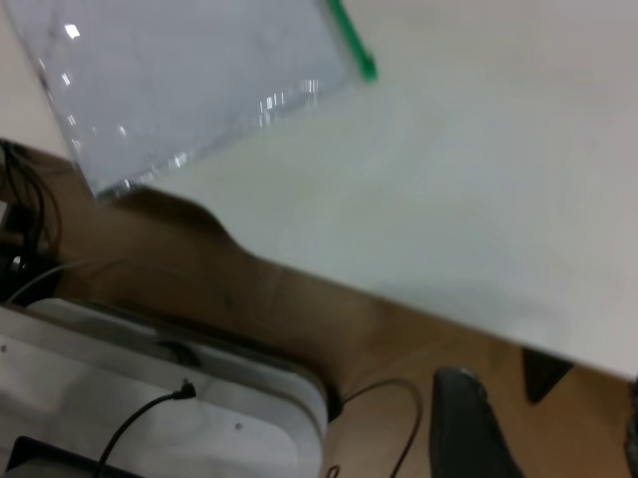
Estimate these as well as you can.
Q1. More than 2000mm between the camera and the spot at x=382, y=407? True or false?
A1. False

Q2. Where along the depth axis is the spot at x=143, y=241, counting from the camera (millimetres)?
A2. 1348mm

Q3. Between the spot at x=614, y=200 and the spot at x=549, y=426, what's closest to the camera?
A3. The spot at x=614, y=200

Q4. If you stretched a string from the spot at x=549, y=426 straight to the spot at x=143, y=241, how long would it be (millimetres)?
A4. 949mm

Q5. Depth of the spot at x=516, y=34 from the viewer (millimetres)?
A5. 458mm

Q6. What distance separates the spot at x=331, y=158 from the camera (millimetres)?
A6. 465mm

